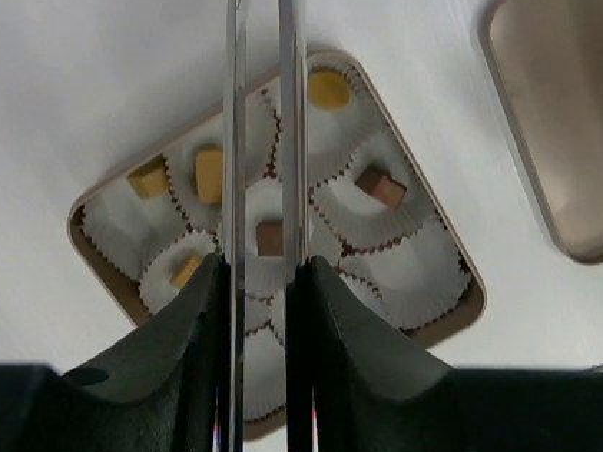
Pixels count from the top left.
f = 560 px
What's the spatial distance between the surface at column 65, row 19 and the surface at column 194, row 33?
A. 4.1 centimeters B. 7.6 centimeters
B
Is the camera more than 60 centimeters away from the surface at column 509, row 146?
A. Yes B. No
B
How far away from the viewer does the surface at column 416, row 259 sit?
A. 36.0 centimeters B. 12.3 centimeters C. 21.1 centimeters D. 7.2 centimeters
A
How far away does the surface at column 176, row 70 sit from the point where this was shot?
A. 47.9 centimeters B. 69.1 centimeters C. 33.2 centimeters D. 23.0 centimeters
C
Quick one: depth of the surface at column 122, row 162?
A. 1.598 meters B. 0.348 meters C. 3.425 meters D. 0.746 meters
B
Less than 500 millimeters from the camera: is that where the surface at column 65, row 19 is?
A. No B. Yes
B
